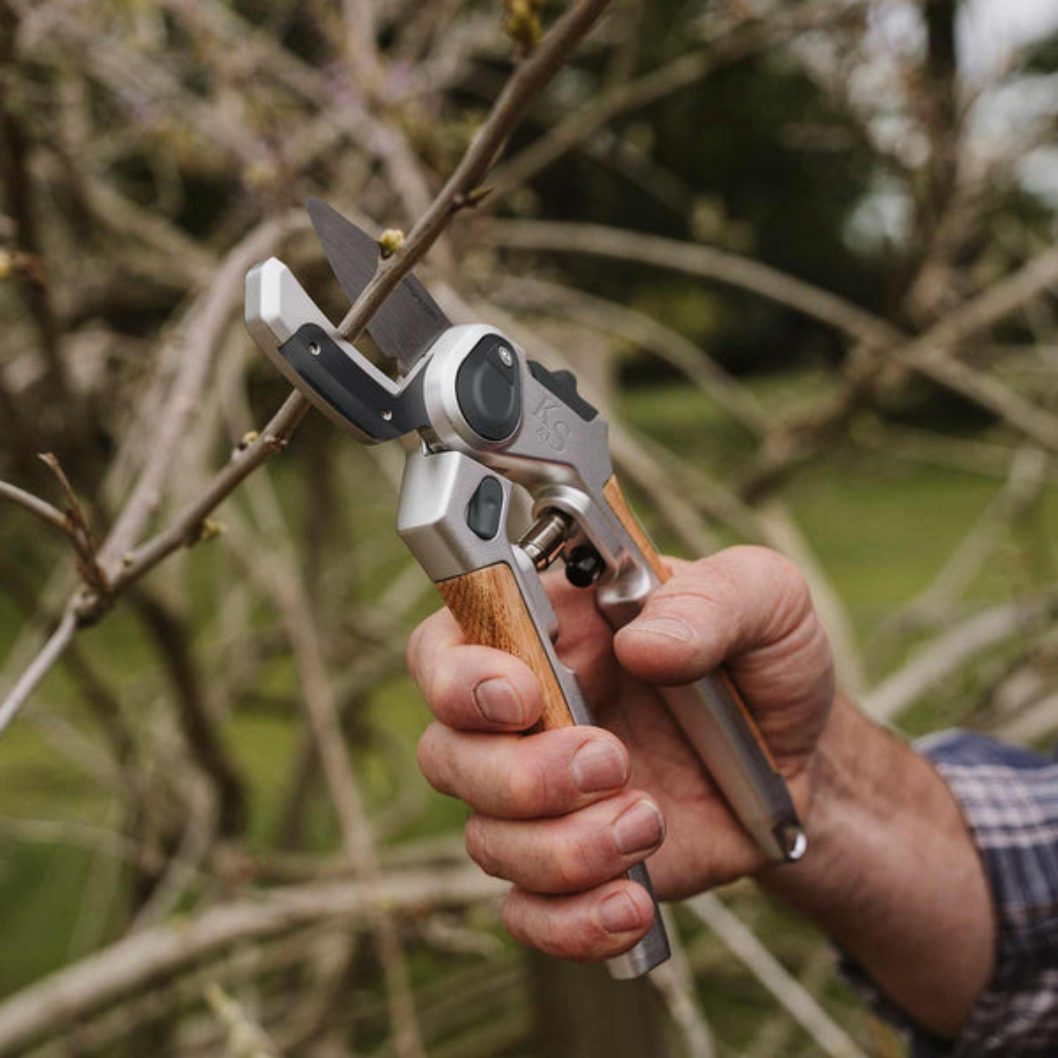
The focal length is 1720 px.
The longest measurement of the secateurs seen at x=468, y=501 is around 19.9cm.
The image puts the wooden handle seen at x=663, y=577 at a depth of 47.6cm.
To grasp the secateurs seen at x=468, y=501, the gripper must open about 5.7cm.
